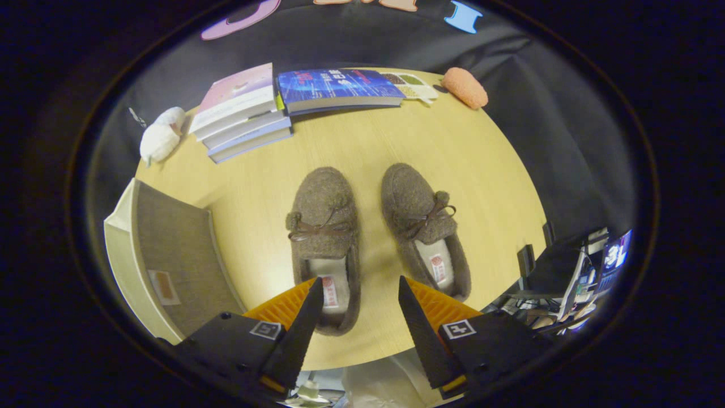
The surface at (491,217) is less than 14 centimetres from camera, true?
Nope.
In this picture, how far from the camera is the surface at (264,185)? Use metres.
0.261
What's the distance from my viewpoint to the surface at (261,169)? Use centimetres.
27.0
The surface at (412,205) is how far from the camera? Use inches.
8.6
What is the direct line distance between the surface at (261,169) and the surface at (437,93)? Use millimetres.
521
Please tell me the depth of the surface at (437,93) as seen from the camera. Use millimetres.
415
